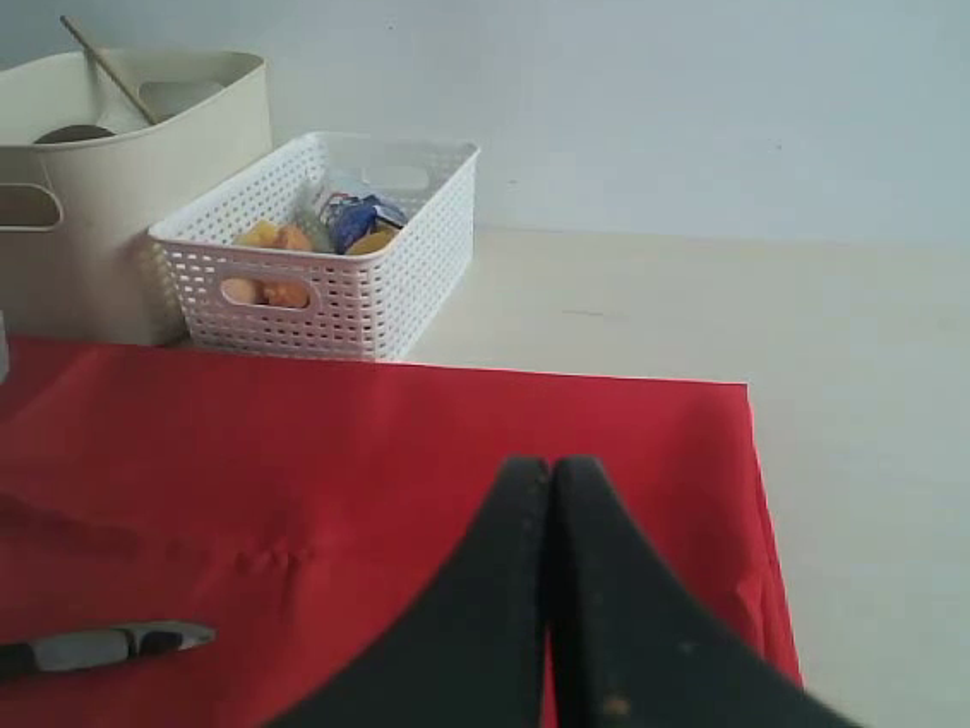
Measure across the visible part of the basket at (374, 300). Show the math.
Physical size ≈ 22.1 cm
Edge pixels: (153, 236), (469, 253)
Apparent size = √((469 - 153)² + (253 - 236)²) = 316 px
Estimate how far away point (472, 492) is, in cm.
40.8
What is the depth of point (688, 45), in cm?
62.4
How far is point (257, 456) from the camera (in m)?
0.430
